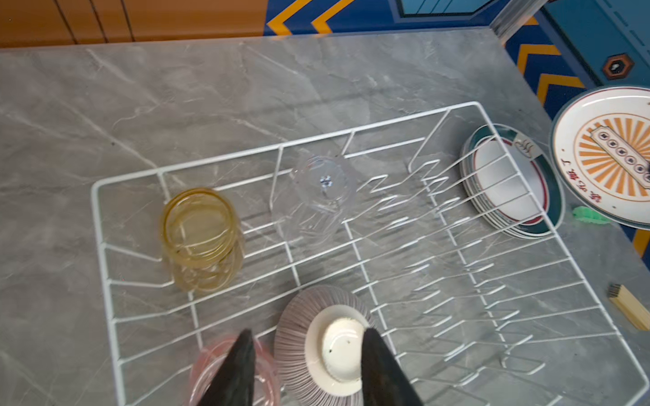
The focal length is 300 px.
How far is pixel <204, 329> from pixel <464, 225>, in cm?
38.2
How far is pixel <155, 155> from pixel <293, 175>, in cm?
19.5
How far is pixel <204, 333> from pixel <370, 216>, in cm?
24.5
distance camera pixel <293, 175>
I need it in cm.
29.6
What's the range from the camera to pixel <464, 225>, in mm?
479
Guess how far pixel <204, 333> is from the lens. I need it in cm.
32.6
